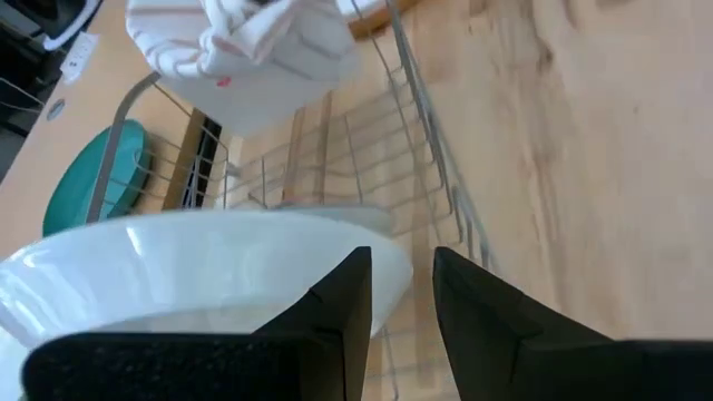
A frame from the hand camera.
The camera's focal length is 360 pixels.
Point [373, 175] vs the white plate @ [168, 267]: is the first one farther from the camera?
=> Yes
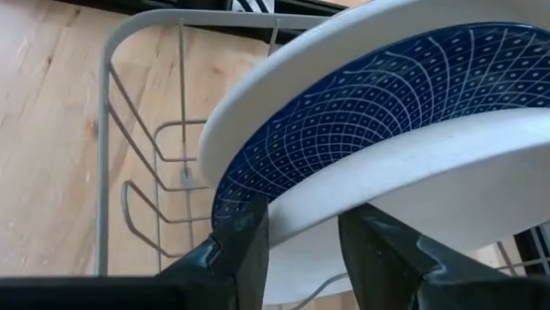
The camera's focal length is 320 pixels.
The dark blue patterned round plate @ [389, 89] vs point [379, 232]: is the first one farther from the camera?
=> Yes
